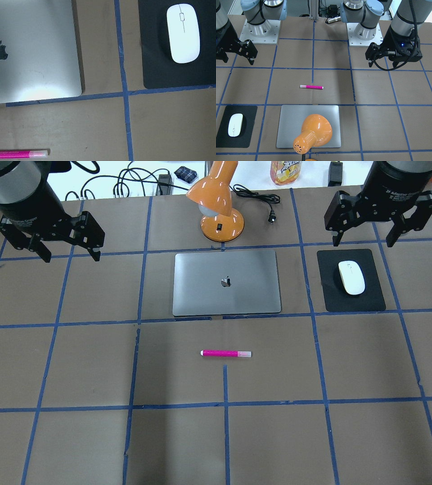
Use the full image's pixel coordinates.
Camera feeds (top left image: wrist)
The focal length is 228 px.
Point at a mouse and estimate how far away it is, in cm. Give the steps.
Position in the image: (183, 33)
Edge pixels: (180, 4), (186, 63)
Apparent span = sqrt((186 - 180)^2 + (63 - 4)^2) = 59 px
Physical span ≈ 11.2 cm
Depth = focal length * physical span / apparent span = 228 * 11.2 / 59 = 43.3 cm
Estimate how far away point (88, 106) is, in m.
0.479
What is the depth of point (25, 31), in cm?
44.6
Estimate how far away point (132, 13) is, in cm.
45.1
